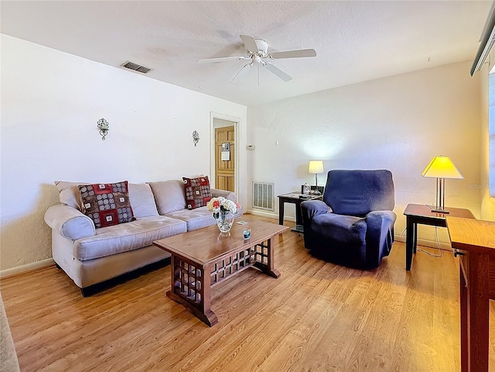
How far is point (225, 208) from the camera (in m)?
2.19
